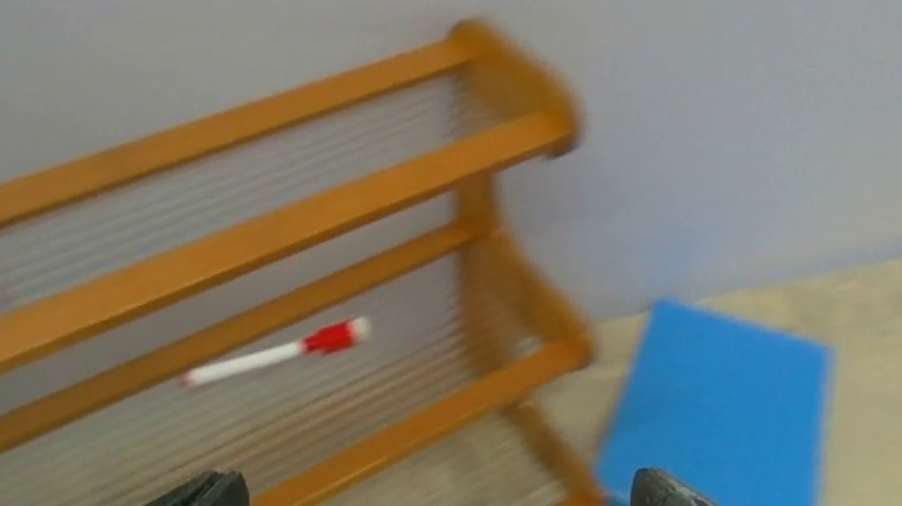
the wooden rack near (x=253, y=238) left/right from fingers (centimetres; use signs: + is left) = 8.6
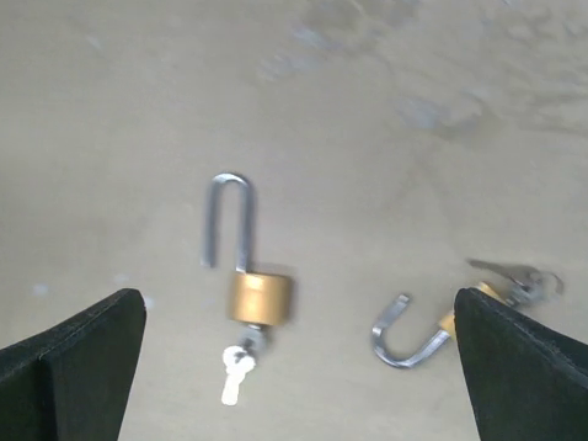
the inserted key near (x=235, y=372) left/right from fingers (centimetres; count left as positive) = 3.7
